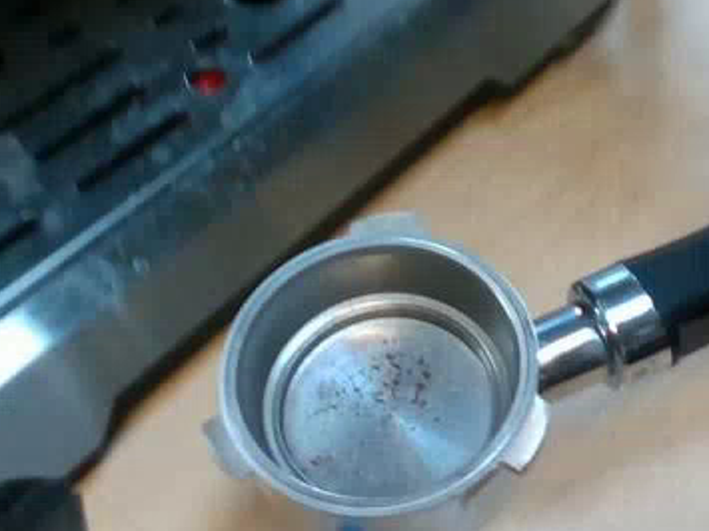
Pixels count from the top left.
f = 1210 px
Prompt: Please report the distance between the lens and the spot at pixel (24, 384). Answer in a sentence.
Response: The depth of the spot at pixel (24, 384) is 28.4 centimeters.

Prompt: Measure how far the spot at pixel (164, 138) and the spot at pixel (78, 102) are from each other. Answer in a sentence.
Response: A straight line from the spot at pixel (164, 138) to the spot at pixel (78, 102) would be 2.7 centimeters long.

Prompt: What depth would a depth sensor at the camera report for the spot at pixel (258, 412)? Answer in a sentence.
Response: From the look of it, the spot at pixel (258, 412) is 27.6 centimeters from the camera.

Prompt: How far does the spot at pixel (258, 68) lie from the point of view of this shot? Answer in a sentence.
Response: The photo places the spot at pixel (258, 68) at a depth of 33.5 centimeters.

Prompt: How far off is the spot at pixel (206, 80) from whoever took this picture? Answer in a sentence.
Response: The z-distance from the camera to the spot at pixel (206, 80) is 33.3 centimeters.

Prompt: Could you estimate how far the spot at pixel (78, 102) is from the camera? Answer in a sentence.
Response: The range from the camera to the spot at pixel (78, 102) is 32.9 centimeters.

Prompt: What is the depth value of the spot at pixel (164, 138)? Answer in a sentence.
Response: Along the camera's viewing axis, the spot at pixel (164, 138) is 32.0 centimeters out.

